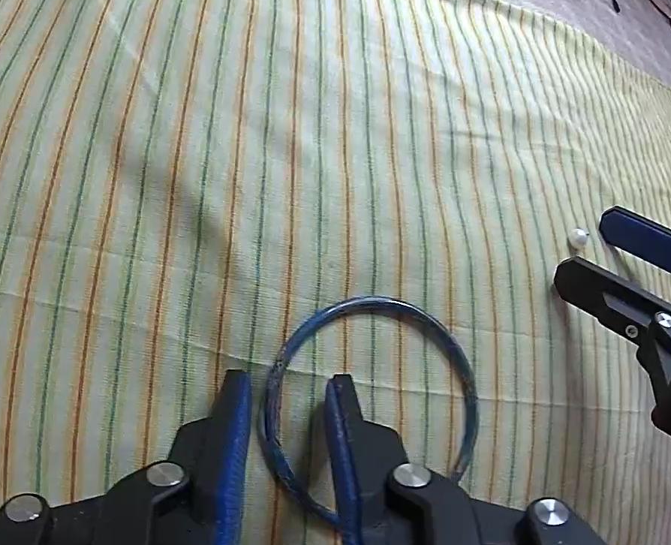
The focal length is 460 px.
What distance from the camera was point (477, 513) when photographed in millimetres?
70

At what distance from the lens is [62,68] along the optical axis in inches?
4.76

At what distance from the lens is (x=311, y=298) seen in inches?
5.26

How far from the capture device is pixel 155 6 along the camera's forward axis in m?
0.141

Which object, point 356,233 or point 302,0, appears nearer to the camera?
point 356,233

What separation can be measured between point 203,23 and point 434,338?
13.7cm

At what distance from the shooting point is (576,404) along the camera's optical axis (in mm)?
161

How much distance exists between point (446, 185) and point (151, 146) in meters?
0.103

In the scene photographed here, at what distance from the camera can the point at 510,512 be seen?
7.0cm

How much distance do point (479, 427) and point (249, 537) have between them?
0.264 feet

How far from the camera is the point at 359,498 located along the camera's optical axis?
0.243ft

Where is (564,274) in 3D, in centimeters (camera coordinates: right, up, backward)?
(8.9, -0.1, -16.4)

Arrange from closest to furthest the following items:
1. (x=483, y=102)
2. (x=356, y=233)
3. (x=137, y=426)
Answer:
(x=137, y=426) < (x=356, y=233) < (x=483, y=102)

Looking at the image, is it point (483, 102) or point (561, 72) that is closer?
point (483, 102)

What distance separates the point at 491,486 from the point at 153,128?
159mm

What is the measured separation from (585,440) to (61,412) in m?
0.184

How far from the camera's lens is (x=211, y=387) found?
4.55 inches

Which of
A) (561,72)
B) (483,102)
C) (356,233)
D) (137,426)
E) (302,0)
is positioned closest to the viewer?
(137,426)

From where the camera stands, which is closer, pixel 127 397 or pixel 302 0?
pixel 127 397

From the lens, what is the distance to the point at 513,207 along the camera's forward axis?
17.5 cm

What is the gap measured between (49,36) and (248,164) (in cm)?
8.7

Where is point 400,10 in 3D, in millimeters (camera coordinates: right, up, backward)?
(33, 120, -188)

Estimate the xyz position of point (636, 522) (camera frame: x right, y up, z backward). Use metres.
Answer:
(0.147, -0.117, -0.161)
